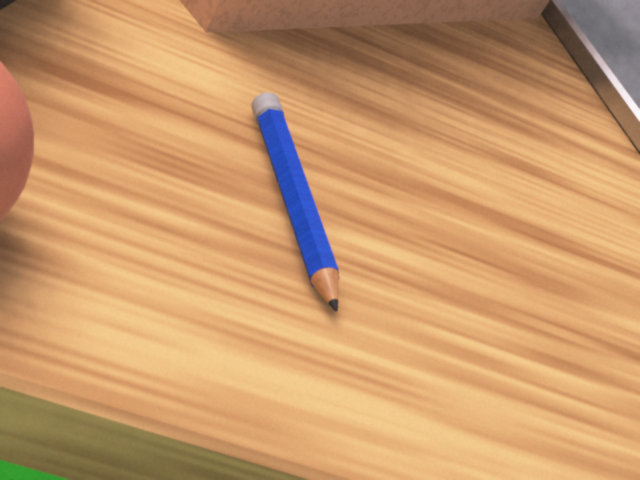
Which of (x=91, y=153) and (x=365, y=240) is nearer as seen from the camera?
(x=91, y=153)

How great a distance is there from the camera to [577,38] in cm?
45.6

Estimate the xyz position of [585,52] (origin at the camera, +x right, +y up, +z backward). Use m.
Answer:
(0.120, 0.085, -0.451)

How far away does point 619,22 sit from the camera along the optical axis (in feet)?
1.592

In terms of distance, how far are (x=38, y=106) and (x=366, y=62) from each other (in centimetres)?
14.0

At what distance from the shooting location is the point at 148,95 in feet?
0.997

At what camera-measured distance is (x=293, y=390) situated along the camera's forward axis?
24.5 centimetres

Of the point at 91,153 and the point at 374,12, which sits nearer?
the point at 91,153

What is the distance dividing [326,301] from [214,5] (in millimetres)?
124

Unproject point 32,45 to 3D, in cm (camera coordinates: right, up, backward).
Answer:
(-8.5, 5.8, -29.7)

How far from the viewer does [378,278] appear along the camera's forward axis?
28.9 centimetres

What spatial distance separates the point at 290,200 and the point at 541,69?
0.640ft

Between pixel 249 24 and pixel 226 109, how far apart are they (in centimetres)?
5.1

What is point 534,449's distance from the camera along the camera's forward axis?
0.267 meters

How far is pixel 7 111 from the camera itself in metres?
0.206

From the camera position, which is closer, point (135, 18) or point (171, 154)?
point (171, 154)

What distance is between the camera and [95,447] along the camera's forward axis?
0.741 feet
